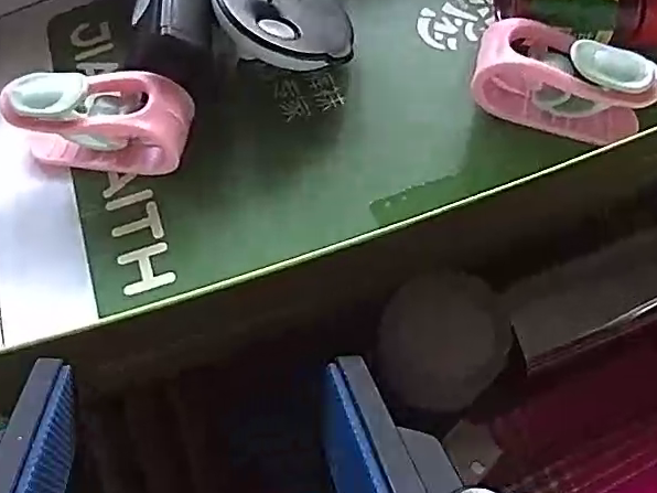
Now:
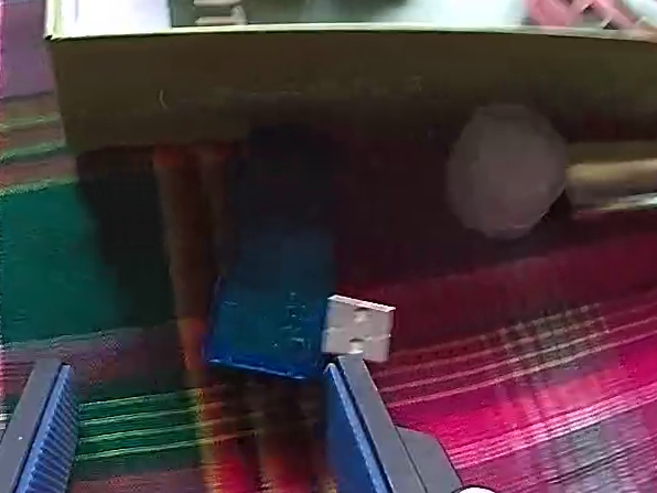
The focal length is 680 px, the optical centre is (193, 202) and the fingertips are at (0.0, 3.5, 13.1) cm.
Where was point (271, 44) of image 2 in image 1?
[163, 314]
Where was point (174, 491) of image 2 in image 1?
out of view
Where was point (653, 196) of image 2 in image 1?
[630, 313]
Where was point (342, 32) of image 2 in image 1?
[237, 282]
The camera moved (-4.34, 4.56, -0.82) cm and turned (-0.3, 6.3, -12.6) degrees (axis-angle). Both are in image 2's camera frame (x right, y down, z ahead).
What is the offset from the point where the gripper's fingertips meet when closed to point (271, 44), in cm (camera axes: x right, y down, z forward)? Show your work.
Same point in image 1: (163, 314)
Lens distortion: small
With the camera's turn undone = (163, 314) rotated by (0.3, -6.3, 12.6) degrees = (64, 294)
Shift in y = 294 − 44 = 250 px
Pixels from centre = 294 − 202 = 92 px
Depth = (focal length × move down − pixels from centre × move ahead) ÷ shift = (680 × 4.56 − 92 × (-0.82)) ÷ 250 = (3100.8 − (-75.44)) ÷ 250 = 3176.24 ÷ 250 = 12.7 cm
Right of the camera = (x − centre x) × depth ÷ focal length = (271 − 193) × 12.7 ÷ 680 = 1.5 cm
Down from the camera = (y − centre y) × depth ÷ focal length = (44 − 202) × 12.7 ÷ 680 = -3.0 cm
From the fingertips = (right, down, depth) − fingertips = (1.5, -3.0, 12.7) − (0.0, 3.5, 13.1) = (1.5, -6.5, -0.4) cm
Between the fingers? no
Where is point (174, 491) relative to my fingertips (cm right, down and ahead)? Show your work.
Same point in image 1: out of view, so can't triangulate
Depth by eye ≈ 12.0 cm
Right of the camera ≈ -0.4 cm
Down from the camera ≈ 5.5 cm
From the fingertips = (right, down, depth) − fingertips = (-0.4, 5.5, 12.0) − (0.0, 3.5, 13.1) = (-0.4, 2.0, -1.1) cm
Between the fingers? maybe
